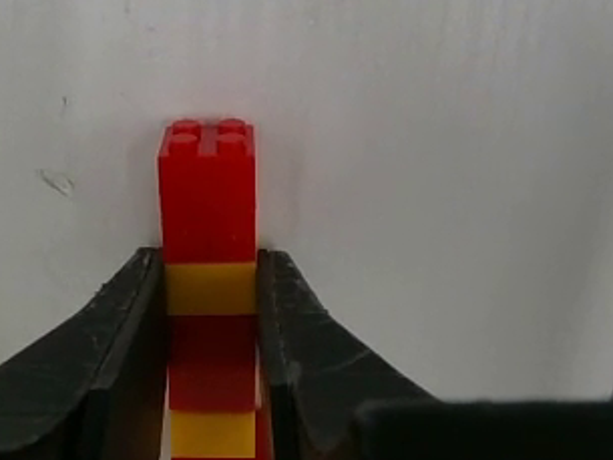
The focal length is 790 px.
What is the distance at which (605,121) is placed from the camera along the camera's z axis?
0.146 meters

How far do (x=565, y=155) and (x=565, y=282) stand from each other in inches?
1.02

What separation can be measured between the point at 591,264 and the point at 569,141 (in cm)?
2.6

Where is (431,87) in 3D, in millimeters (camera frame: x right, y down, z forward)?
(22, -26, 141)

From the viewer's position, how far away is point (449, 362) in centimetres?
16.3

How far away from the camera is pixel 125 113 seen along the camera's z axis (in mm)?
138

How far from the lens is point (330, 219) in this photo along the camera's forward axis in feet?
0.488

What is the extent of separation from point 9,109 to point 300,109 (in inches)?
2.05

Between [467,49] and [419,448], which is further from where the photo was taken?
[467,49]

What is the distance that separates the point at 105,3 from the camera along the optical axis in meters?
0.130

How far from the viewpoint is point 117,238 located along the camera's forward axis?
0.481 ft

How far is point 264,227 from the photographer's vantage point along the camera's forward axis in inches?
5.83

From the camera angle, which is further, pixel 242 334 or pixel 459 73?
pixel 459 73

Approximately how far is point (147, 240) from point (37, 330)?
30 millimetres

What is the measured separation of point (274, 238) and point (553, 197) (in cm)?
5.3

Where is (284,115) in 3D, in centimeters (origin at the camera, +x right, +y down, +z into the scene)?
(-0.4, -2.1, 14.0)

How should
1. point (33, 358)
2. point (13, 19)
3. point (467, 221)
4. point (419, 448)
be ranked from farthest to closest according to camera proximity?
point (467, 221) > point (13, 19) > point (33, 358) > point (419, 448)

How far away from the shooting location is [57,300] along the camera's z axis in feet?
0.494

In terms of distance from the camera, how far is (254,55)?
136 mm

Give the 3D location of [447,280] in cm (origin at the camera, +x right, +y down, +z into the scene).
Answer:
(2.7, 0.9, 15.6)

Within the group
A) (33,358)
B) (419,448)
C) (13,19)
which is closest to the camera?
(419,448)

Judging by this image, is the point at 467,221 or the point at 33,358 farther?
the point at 467,221
